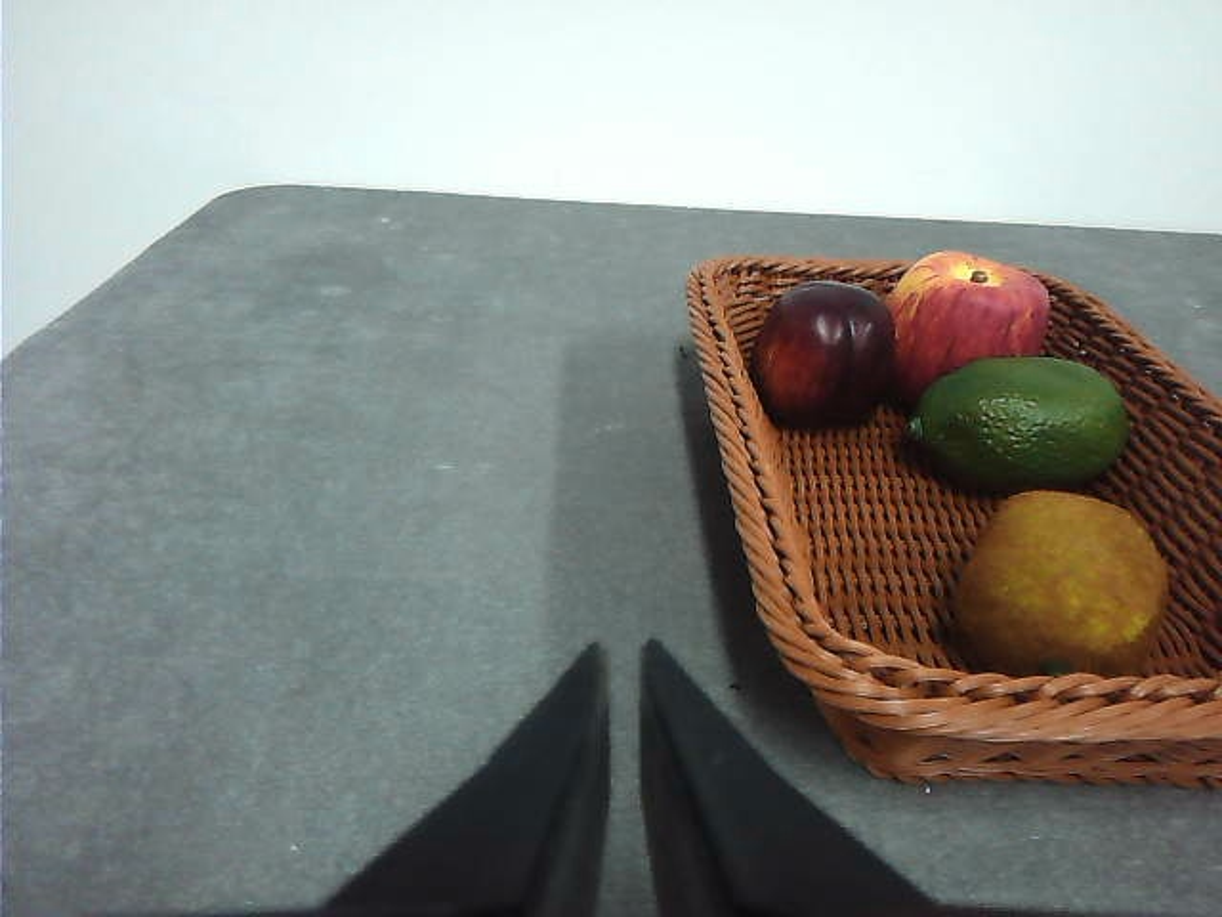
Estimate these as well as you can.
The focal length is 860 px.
To reach the dark purple round fruit at pixel x=825, y=344, which way would the green avocado-like fruit at pixel x=1012, y=425 need to slide across the image, right or left?
left

If the camera stays put, does the brown wicker basket at pixel x=860, y=539 need to go right or left to end up horizontally centred?
left

If the fingers spread to 10 centimetres, is the dark purple round fruit at pixel x=825, y=344 too wide for them? True or false?
false

Within the camera frame, is the brown wicker basket at pixel x=860, y=539 situated up or down from the dark purple round fruit at pixel x=825, y=344?
down

